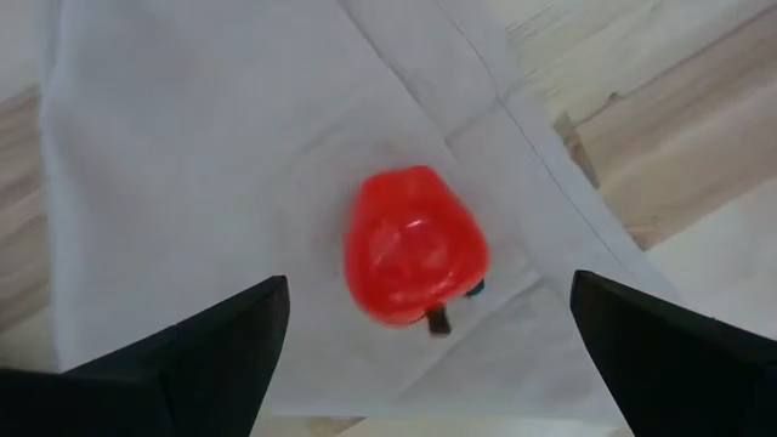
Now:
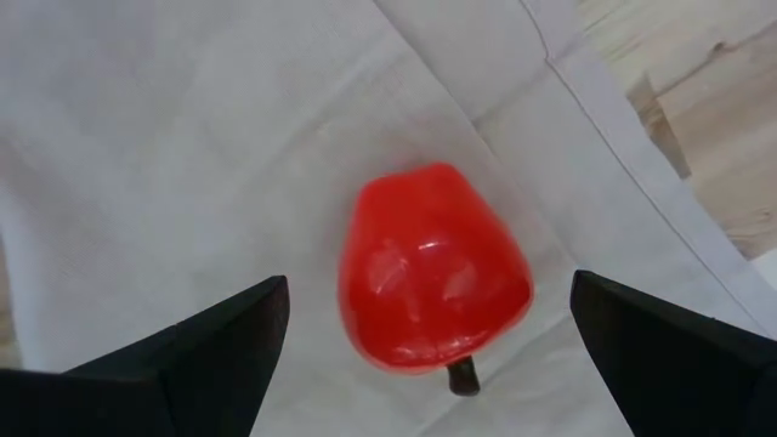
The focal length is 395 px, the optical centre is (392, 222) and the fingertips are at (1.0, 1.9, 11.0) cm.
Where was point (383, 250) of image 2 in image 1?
[380, 227]
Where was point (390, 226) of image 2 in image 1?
[386, 209]
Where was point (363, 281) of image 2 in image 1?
[366, 249]
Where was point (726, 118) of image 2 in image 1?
[621, 145]
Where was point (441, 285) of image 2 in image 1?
[423, 252]
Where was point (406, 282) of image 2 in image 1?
[397, 249]
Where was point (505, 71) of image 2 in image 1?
[468, 103]
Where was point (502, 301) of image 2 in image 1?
[467, 265]
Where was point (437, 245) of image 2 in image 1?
[421, 224]
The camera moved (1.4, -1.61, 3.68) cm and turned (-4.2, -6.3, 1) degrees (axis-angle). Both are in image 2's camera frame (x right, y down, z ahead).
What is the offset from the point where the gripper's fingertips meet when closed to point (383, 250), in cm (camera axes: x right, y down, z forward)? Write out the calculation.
In image 1: (380, 227)
Lens distortion: small
With the camera's turn undone = (380, 227) rotated by (4.2, 6.3, -1) degrees = (423, 198)
Shift in y = 198 - 250 = -52 px
Pixels from centre = 198 - 222 = -24 px
Depth = (focal length * move down - pixels from centre * move ahead) / shift = (395 * (-1.61) - (-24) * 3.68) / (-52) = (-635.95 - (-88.32)) / (-52) = -547.63 / (-52) = 10.5 cm
Right of the camera = (x - centre x) * depth / focal length = (383 - 392) * 10.5 / 395 = -0.2 cm
Down from the camera = (y - centre y) * depth / focal length = (250 - 222) * 10.5 / 395 = 0.7 cm
From the fingertips = (right, down, depth) - fingertips = (-0.2, 0.7, 10.5) - (1.0, 1.9, 11.0) = (-1.2, -1.2, -0.5) cm
Between the fingers? maybe
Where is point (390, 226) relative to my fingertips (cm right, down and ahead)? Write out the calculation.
In image 1: (386, 209)
Lens distortion: small
With the camera's turn undone = (386, 209) rotated by (4.2, 6.3, -1) degrees = (429, 179)
Shift in y = 179 - 226 = -47 px
Pixels from centre = 179 - 222 = -43 px
Depth = (focal length * move down - pixels from centre * move ahead) / shift = (395 * (-1.61) - (-43) * 3.68) / (-47) = (-635.95 - (-158.24)) / (-47) = -477.71 / (-47) = 10.2 cm
Right of the camera = (x - centre x) * depth / focal length = (390 - 392) * 10.2 / 395 = -0.1 cm
Down from the camera = (y - centre y) * depth / focal length = (226 - 222) * 10.2 / 395 = 0.1 cm
From the fingertips = (right, down, depth) - fingertips = (-0.1, 0.1, 10.2) - (1.0, 1.9, 11.0) = (-1.1, -1.8, -0.8) cm
Between the fingers? no
